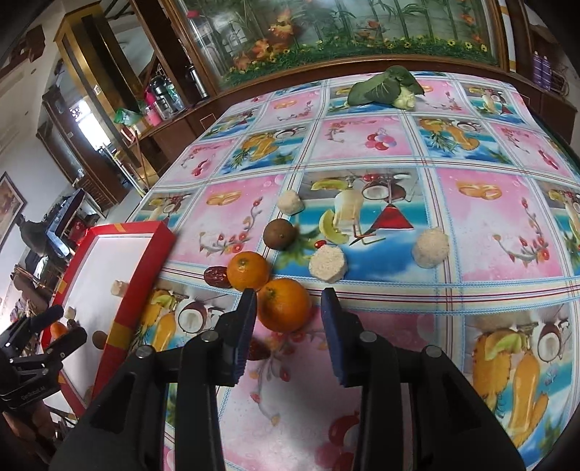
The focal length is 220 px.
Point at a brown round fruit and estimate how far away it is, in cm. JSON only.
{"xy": [278, 233], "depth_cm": 17.3}
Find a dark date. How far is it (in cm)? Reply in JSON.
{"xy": [215, 277], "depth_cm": 17.1}
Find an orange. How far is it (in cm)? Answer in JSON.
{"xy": [284, 304], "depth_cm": 12.3}
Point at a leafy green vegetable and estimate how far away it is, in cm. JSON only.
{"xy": [384, 87], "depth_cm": 27.8}
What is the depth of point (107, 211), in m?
3.004
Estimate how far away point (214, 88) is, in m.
1.152
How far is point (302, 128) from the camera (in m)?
0.328
